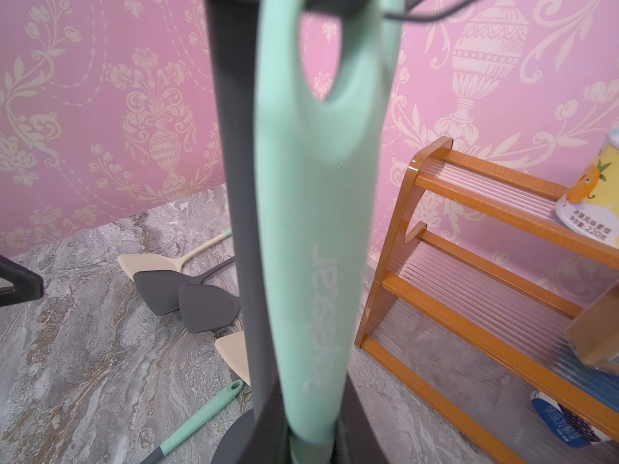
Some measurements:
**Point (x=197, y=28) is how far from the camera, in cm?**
62.2cm

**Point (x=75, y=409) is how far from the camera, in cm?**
33.5cm

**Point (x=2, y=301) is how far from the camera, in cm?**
16.9cm

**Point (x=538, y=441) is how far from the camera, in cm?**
34.7cm

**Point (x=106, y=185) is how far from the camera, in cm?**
63.2cm

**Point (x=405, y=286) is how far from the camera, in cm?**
32.3cm

